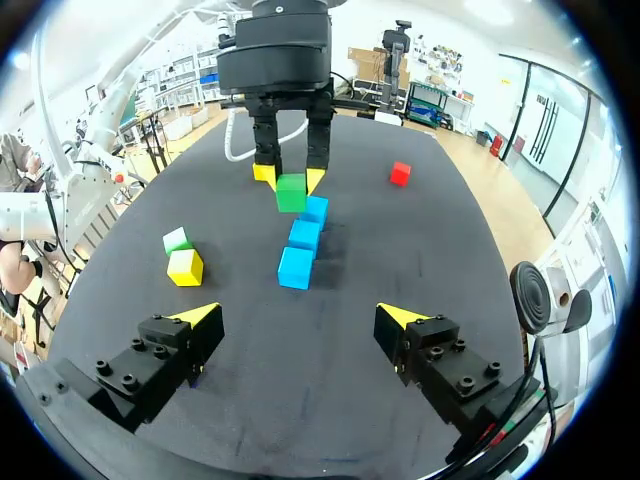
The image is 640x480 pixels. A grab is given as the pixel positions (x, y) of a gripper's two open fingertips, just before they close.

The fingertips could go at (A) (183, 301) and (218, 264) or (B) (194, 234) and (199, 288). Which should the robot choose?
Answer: B

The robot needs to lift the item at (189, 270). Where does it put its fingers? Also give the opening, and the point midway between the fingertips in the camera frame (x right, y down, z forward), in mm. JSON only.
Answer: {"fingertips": [[169, 288], [202, 243]], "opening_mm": 70, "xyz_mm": [-140, 39, 217]}

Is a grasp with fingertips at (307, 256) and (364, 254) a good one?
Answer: No

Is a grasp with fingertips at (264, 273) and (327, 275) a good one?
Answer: Yes

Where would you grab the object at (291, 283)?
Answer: [[272, 268], [321, 277]]

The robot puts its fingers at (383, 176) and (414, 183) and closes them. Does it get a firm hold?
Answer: Yes

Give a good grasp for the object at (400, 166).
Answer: [[386, 172], [411, 182]]

